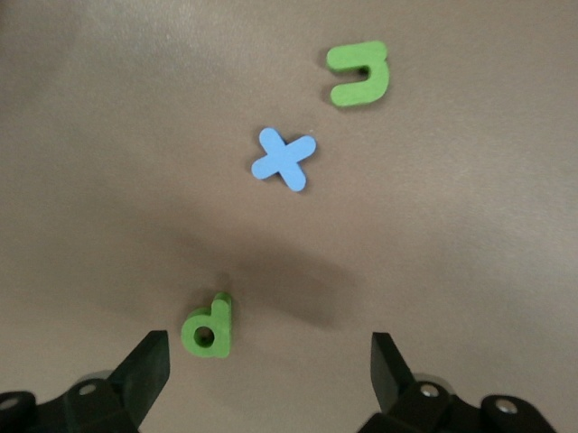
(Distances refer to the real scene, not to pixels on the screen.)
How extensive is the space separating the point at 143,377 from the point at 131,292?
0.194ft

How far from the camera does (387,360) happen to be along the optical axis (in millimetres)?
125

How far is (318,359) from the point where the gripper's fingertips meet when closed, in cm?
3.1

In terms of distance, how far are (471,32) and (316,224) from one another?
4.06 inches

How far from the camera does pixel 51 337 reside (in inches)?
7.17

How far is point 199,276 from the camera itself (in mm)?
172

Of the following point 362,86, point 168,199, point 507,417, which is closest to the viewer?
point 507,417

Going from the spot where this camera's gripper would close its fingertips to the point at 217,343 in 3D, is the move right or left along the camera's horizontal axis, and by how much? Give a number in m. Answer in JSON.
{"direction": "left", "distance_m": 0.026}

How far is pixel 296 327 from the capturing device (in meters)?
0.177

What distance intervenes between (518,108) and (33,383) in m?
0.278

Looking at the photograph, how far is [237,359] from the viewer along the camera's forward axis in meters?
0.182

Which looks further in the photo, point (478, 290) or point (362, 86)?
point (478, 290)

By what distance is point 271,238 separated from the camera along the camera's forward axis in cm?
16.6

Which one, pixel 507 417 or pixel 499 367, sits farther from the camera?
pixel 499 367

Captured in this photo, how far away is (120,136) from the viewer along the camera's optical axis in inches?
6.15

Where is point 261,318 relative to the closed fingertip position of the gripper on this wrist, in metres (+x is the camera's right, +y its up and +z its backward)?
(-0.005, 0.013, -0.012)

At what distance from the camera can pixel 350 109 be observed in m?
0.151

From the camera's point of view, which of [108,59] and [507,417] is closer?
[507,417]

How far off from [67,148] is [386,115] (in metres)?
0.144

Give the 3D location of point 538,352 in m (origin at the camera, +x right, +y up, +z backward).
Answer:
(0.125, -0.067, -0.176)

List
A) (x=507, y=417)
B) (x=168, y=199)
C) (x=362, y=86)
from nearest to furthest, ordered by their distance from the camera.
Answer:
(x=507, y=417)
(x=362, y=86)
(x=168, y=199)

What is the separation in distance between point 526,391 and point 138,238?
213 millimetres

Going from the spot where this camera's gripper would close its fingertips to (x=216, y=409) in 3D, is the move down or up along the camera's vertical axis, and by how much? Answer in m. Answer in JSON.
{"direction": "down", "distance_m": 0.041}

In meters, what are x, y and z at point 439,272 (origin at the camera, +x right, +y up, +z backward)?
(0.071, -0.025, -0.168)

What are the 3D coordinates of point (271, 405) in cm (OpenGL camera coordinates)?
(-1.1, -10.0, -18.9)

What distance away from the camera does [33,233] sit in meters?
0.168
